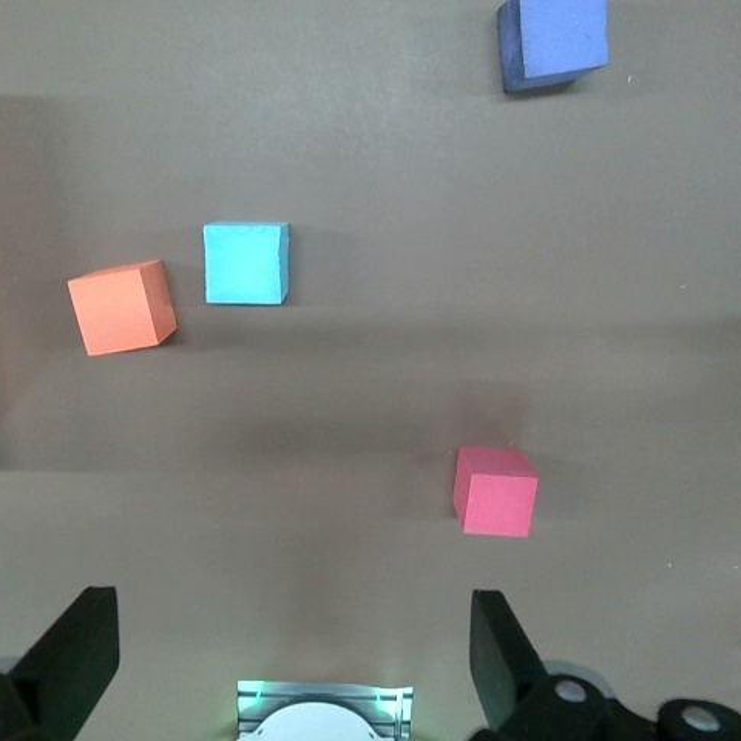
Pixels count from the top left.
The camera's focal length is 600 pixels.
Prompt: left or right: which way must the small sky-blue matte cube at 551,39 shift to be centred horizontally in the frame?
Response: left

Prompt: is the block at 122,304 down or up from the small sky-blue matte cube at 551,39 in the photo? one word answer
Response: down

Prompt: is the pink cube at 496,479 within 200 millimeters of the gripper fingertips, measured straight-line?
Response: nope

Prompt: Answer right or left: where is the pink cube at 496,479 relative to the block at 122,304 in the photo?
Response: right

